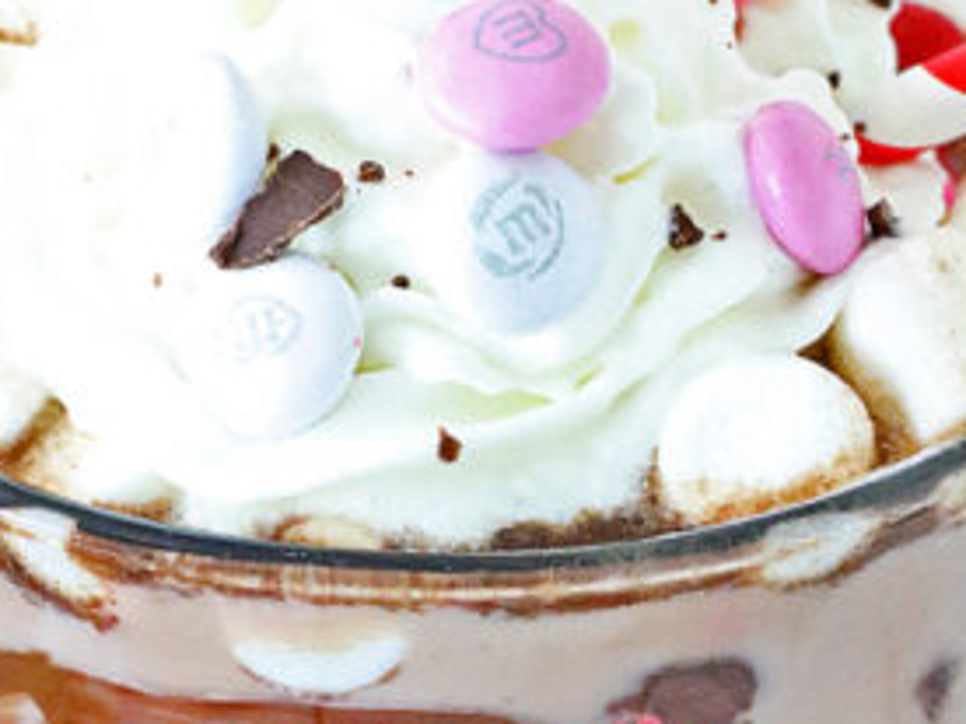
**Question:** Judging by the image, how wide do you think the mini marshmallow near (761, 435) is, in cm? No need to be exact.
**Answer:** 1 cm

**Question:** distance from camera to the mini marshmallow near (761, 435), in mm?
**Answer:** 407 mm

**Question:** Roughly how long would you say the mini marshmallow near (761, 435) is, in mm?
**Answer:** 15 mm

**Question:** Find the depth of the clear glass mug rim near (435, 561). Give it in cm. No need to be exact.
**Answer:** 40 cm

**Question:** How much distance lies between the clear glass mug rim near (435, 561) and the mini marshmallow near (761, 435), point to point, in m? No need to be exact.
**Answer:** 0.03 m

